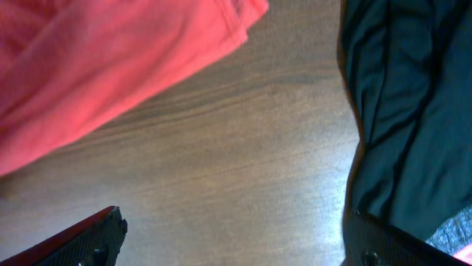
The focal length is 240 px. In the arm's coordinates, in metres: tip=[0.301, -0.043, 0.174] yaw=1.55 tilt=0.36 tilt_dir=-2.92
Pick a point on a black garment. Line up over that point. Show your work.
Black garment: pixel (407, 36)
Spot straight below the gripper: (248, 150)
Error right in the picture: about 0.155 m
Error up in the picture: about 0.118 m
Picture right, in the arm's axes = (cos(yaw), sin(yaw)) = (cos(1.55), sin(1.55)) = (0.021, 1.000)
Picture up, in the arm's axes = (-sin(yaw), cos(yaw)) = (-1.000, 0.021)
Move = error right * picture right + error up * picture up = 0.155 * (0.021, 1.000) + 0.118 * (-1.000, 0.021) = (-0.115, 0.157) m
New position = tip + move = (0.301, -0.043) + (-0.115, 0.157) = (0.186, 0.114) m
Length of the move = sqrt((-0.115)^2 + 0.157^2) = 0.195 m
Lined up before moving (within 0.02 m)? 0.195 >= 0.02, so no
